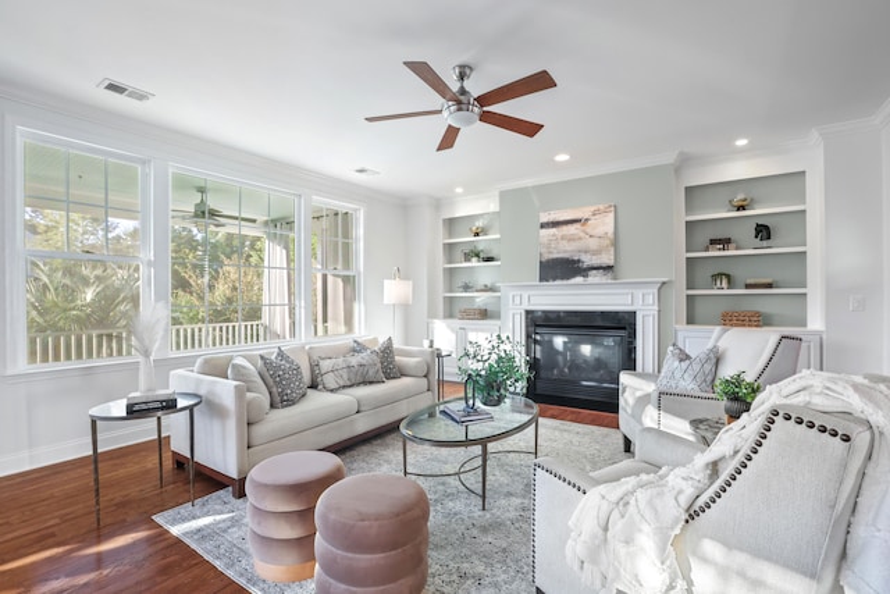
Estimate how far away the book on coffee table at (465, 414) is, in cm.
275.0
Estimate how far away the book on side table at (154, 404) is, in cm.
248.0
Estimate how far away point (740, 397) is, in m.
2.06
